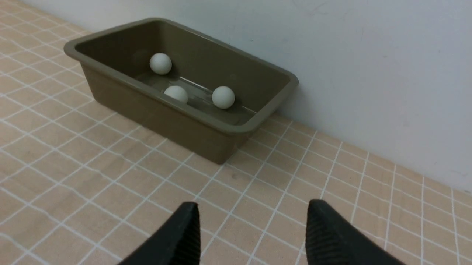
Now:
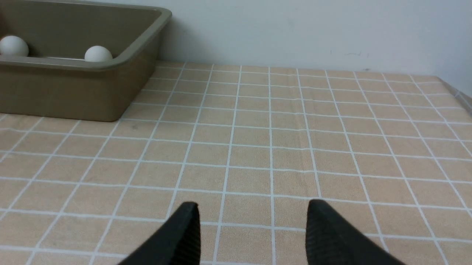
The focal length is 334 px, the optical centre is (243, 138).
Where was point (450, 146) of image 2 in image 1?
out of view
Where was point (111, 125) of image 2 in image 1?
[216, 167]
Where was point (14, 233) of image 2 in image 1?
[123, 245]
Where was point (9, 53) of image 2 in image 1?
[156, 70]
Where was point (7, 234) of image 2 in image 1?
[118, 244]
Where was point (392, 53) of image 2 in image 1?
out of view
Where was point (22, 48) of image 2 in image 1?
[167, 66]
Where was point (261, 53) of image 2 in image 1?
[365, 138]
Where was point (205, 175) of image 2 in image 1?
[279, 252]
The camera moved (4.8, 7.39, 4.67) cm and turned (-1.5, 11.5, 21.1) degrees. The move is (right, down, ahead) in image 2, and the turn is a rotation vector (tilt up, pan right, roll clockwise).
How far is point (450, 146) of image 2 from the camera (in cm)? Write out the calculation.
Same point in image 1: out of view, so can't triangulate
Depth ≈ 41.6 cm
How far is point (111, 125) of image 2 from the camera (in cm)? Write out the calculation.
Same point in image 1: (216, 167)
Lens distortion: small
Without the rotation = (216, 167) rotated by (1.5, -11.5, -21.1) degrees = (159, 180)
Disparity in y = 180 − 125 = 55 px
Pixels from centre = 180 − 138 = 42 px
Depth = (focal length × move down − pixels from centre × move ahead) / disparity = (334 × 7.39 − 42 × 4.67) / 55 = (2468.26 − 196.14) / 55 = 2272.12 / 55 = 41.3 cm
